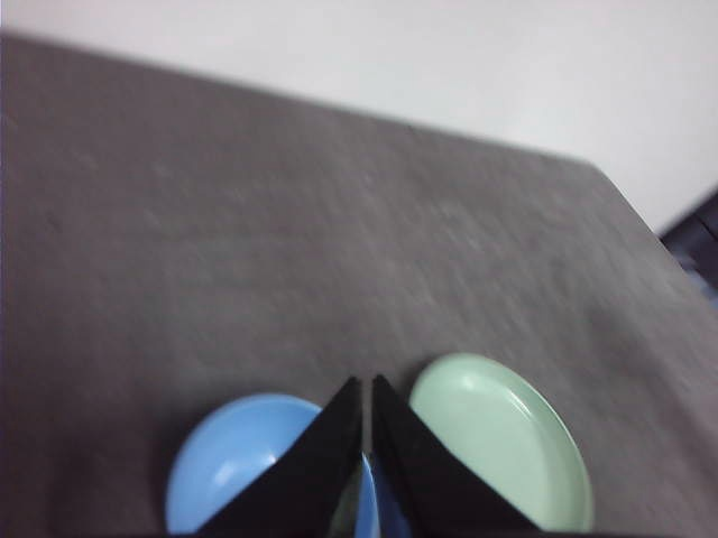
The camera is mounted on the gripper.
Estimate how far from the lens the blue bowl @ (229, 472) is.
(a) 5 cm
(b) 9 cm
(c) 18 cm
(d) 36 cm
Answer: (d)
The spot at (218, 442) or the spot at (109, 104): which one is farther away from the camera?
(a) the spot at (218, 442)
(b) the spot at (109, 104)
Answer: (b)
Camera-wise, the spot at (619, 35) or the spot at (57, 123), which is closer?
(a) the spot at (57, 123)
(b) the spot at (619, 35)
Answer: (a)
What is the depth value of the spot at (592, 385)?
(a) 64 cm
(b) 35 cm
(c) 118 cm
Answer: (a)
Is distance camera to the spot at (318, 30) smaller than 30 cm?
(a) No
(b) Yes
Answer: (a)
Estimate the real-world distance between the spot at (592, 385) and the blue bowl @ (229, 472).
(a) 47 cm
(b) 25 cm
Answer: (a)
